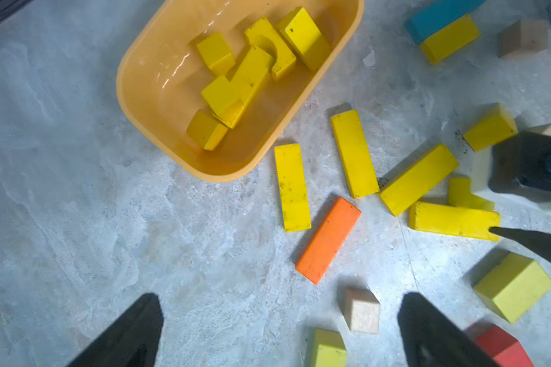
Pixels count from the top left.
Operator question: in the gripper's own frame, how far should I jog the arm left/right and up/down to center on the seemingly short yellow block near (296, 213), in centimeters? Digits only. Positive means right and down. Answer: (+1.8, +10.2)
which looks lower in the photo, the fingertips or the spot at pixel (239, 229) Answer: the fingertips
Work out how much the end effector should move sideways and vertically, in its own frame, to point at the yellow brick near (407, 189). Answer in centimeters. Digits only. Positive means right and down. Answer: (+14.0, +8.0)
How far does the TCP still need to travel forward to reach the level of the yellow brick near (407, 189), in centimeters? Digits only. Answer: 18.0
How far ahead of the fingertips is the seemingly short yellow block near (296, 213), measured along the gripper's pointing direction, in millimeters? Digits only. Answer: 169
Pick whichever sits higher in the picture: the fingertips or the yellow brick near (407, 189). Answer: the yellow brick near (407, 189)
